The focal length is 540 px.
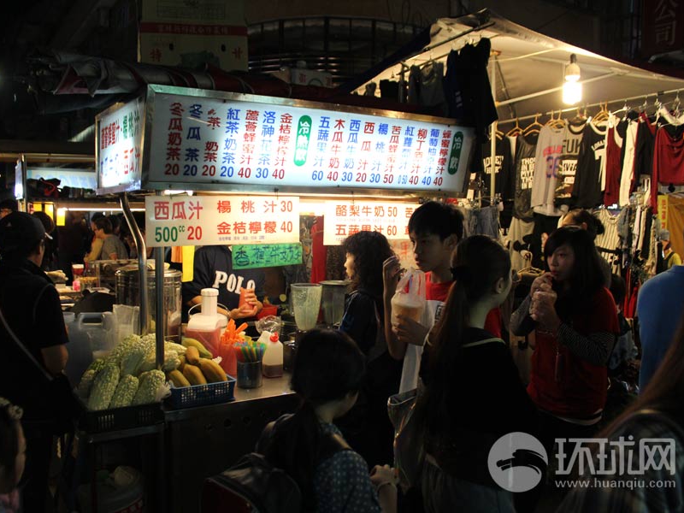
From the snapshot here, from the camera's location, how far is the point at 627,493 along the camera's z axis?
3.39 ft

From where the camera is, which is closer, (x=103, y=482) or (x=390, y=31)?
(x=103, y=482)

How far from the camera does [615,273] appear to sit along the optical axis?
7.16 meters

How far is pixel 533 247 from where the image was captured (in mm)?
7837

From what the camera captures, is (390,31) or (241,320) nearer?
(241,320)

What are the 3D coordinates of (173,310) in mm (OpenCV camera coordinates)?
(-1243, 401, 3980)

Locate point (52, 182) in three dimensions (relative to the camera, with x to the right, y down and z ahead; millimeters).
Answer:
(-4152, -1060, 7701)

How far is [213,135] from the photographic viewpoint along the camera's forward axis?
10.9 feet

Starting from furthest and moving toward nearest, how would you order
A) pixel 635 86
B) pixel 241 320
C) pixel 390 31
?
pixel 390 31
pixel 635 86
pixel 241 320

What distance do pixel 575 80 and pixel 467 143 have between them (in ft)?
7.84

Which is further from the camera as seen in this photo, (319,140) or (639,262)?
(639,262)

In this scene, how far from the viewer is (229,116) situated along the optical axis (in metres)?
3.34

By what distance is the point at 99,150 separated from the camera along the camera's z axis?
3.96m

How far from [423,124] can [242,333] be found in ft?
6.88

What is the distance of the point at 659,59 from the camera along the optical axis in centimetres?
1118

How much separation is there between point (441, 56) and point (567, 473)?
4.89m

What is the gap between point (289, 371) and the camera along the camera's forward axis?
3.86 meters

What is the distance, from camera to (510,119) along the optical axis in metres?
8.64

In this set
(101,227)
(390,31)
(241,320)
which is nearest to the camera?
(241,320)

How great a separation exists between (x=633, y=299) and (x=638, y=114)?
2381 mm

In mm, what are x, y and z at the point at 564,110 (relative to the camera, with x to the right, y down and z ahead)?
(3133, -2051, 7650)

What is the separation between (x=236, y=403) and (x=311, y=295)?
2.95 feet

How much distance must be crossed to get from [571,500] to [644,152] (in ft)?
22.2
